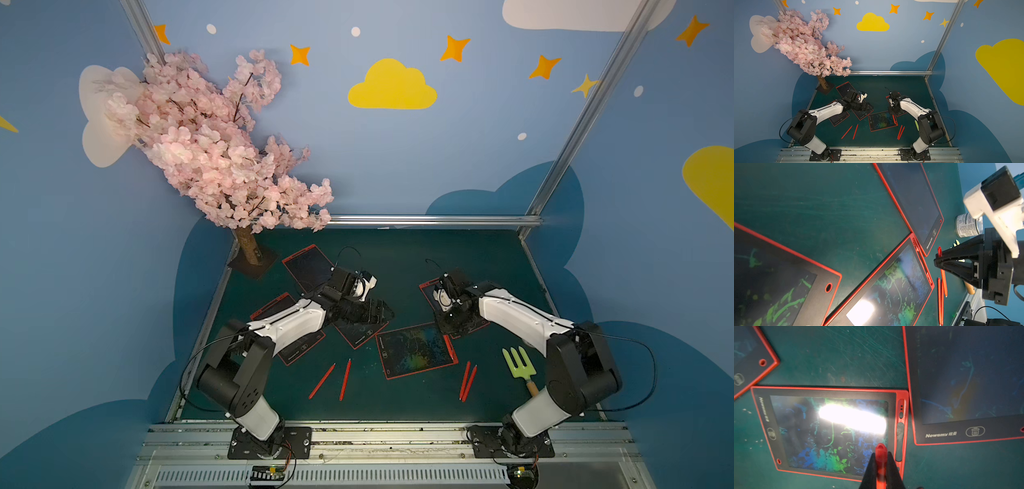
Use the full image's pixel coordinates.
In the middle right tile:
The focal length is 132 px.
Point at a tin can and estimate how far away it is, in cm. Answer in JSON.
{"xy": [967, 226], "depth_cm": 40.9}
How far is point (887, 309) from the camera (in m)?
0.220
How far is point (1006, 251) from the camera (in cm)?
16.0
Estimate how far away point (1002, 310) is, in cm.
62.5
